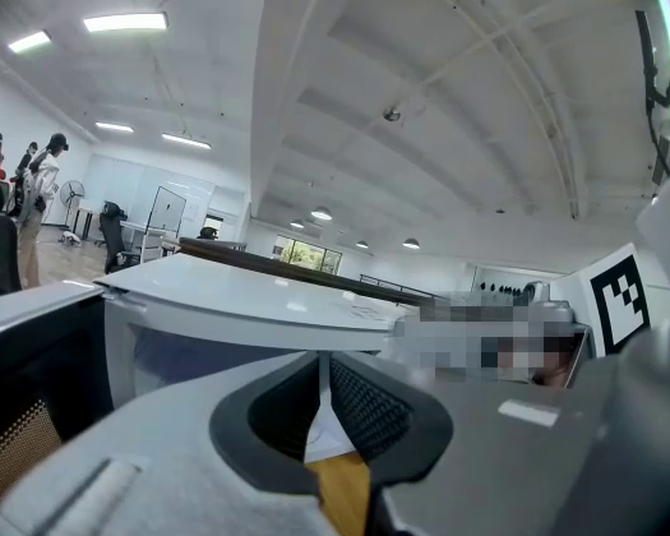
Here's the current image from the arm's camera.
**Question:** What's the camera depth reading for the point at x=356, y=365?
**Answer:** roughly 8.8 centimetres

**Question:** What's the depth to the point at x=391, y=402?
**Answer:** roughly 6.6 centimetres

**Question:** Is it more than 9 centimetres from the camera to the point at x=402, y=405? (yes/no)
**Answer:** no

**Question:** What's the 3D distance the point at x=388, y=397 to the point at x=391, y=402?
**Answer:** roughly 0.2 centimetres

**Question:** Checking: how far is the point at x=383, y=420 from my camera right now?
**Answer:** roughly 6.8 centimetres

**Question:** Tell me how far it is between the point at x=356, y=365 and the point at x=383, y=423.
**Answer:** roughly 2.9 centimetres

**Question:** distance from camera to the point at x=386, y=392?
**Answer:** roughly 6.9 centimetres

